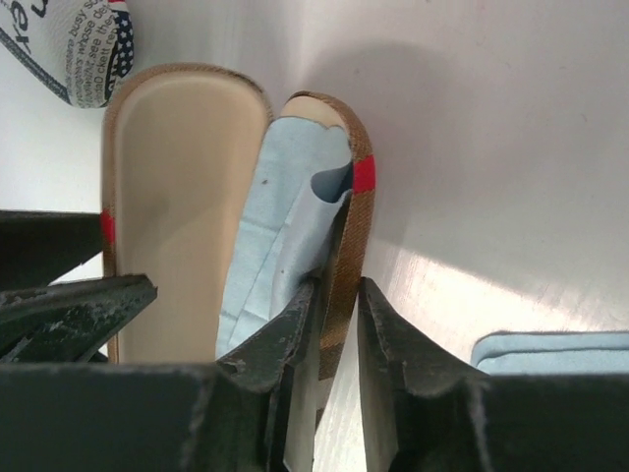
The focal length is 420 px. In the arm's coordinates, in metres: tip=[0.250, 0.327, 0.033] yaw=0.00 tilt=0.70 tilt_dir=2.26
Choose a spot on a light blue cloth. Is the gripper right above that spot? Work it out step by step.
Light blue cloth: pixel (299, 192)
Going straight down, the gripper lands at: (371, 257)
Gap right in the image ≈ -0.014 m
Gap up in the image ≈ 0.032 m
Image right, in the arm's axes = (cos(yaw), sin(yaw)) = (cos(0.00), sin(0.00)) = (1.000, 0.000)
Image up, in the arm's axes = (-sin(yaw), cos(yaw)) = (0.000, 1.000)
Move = gap right × image right + gap up × image up = -0.014 × (1.000, 0.000) + 0.032 × (0.000, 1.000) = (-0.014, 0.032) m
Target = tip + move = (0.250, 0.327) + (-0.014, 0.032) = (0.236, 0.359) m
Distance to move = √((-0.014)² + 0.032²) = 0.035 m
Lined up (within 0.02 m)? 0.035 ≥ 0.02, so no
